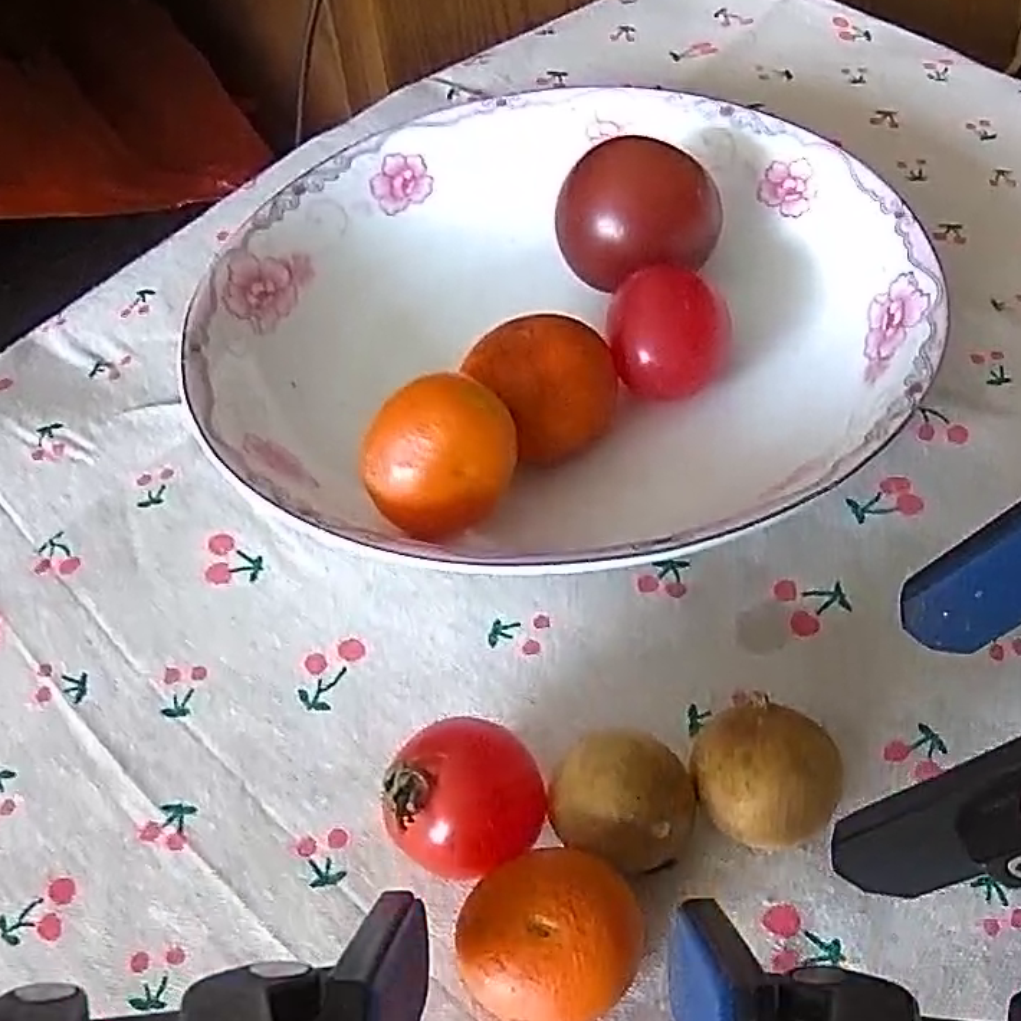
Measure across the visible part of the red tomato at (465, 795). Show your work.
Physical size ≈ 2.6 cm
Endpoints: (400, 845), (526, 750)
Apparent size = √((526 - 400)² + (845 - 750)²) = 158 px
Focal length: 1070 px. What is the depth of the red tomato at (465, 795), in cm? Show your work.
Depth = focal length × physical size / apparent size = 1070 × 2.6 / 158 = 17.6 cm
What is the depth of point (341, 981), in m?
0.11
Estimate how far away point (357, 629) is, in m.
0.22
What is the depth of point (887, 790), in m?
0.19
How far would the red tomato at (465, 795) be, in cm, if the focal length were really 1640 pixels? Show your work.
Depth = focal length × physical size / apparent size = 1640 × 2.6 / 158 = 27.0 cm
